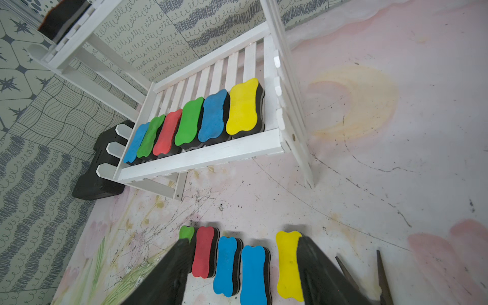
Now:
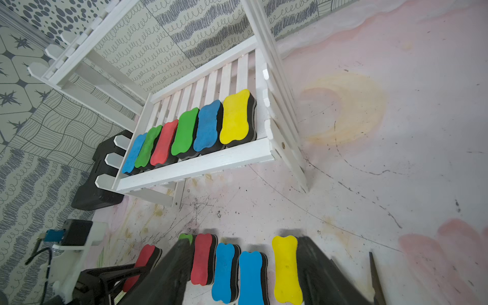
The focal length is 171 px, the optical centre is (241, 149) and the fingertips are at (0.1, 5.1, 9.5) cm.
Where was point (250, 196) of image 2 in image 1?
[254, 190]
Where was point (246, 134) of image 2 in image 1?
[254, 125]
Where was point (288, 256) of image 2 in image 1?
[292, 251]
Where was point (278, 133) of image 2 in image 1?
[289, 124]
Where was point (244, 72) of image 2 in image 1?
[252, 61]
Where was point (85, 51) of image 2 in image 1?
[85, 33]
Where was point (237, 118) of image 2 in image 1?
[244, 108]
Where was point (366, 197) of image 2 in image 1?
[375, 194]
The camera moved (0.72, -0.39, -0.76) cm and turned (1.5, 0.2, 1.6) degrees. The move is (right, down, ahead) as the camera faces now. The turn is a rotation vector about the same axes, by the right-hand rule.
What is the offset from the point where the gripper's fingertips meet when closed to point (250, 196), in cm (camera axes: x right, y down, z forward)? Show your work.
Match in image 1: (254, 190)
Lens distortion: small
Without the rotation = (254, 190) rotated by (-1.5, -0.2, -1.6) degrees = (255, 194)
Shift in x = 255 − 250 = 5 px, too small to triangulate
Depth ≈ 31.8 cm
Right of the camera ≈ 1.7 cm
Down from the camera ≈ 8.1 cm
From the fingertips = (right, down, depth) − fingertips = (1.7, 8.1, 31.8) − (0.1, 5.1, 9.5) = (1.6, 3.0, 22.3) cm
Between the fingers? no
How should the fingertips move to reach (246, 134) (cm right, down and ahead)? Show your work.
Match in image 1: (254, 125)
Lens distortion: small
Without the rotation = (254, 125) rotated by (-1.5, -0.2, -1.6) degrees = (253, 129)
Shift in x = 253 − 246 = 7 px, too small to triangulate
Depth ≈ 18.1 cm
Right of the camera ≈ 0.6 cm
Down from the camera ≈ -1.4 cm
From the fingertips = (right, down, depth) − fingertips = (0.6, -1.4, 18.1) − (0.1, 5.1, 9.5) = (0.5, -6.5, 8.6) cm
Between the fingers? no
